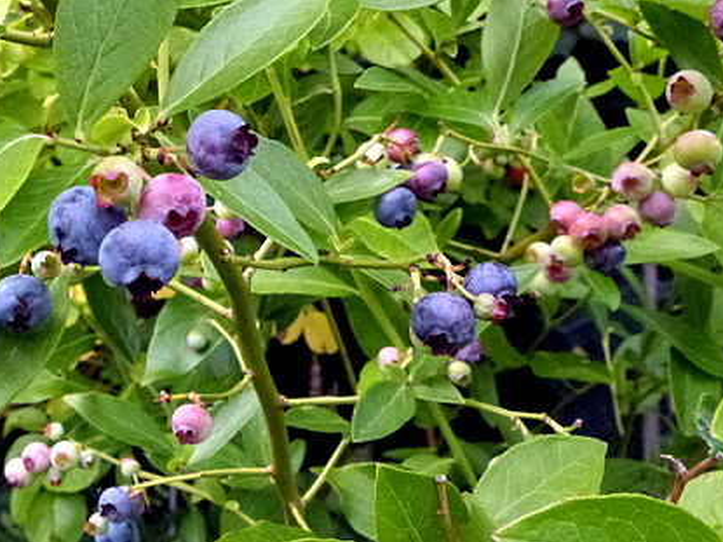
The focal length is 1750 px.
With the green stem at (255, 368) set to zero depth, the spot at pixel (169, 330) sits at 10.3 centimetres.
The spot at pixel (236, 143) is at a depth of 29.6 centimetres.
The spot at pixel (44, 277) is at a depth of 33.0 centimetres.
Looking through the camera, the spot at pixel (690, 51) is about 39.2 centimetres away.
